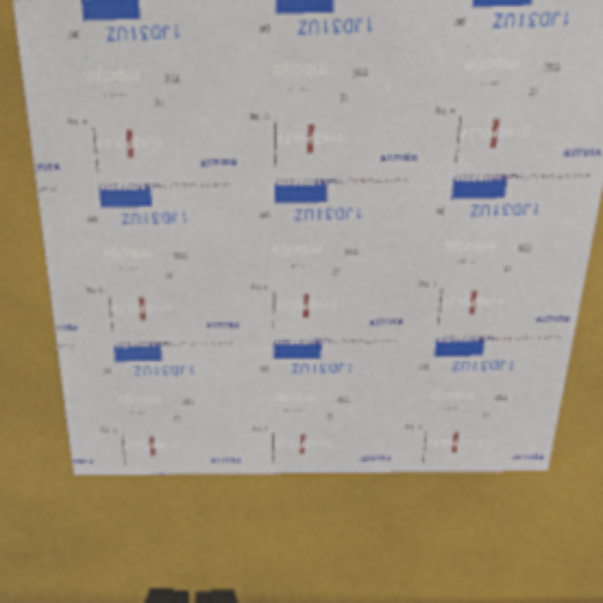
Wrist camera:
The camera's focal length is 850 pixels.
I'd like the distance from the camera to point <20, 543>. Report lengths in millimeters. 383 millimeters
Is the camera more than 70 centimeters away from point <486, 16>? no
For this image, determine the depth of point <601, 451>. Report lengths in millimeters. 383 millimeters
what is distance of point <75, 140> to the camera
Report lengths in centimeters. 31.2 centimeters
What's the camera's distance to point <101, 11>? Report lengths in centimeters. 29.6 centimeters
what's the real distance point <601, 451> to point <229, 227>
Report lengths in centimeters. 19.1 centimeters
